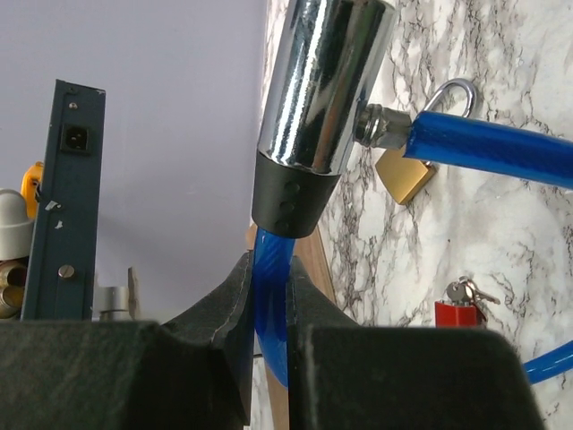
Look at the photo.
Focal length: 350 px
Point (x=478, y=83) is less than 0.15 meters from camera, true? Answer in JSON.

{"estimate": false}

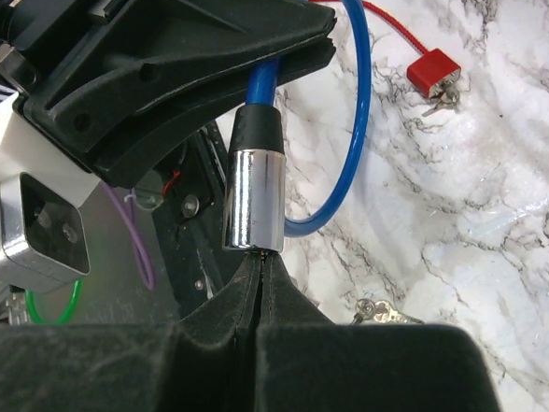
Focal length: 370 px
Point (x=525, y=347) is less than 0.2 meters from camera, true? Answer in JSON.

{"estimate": false}

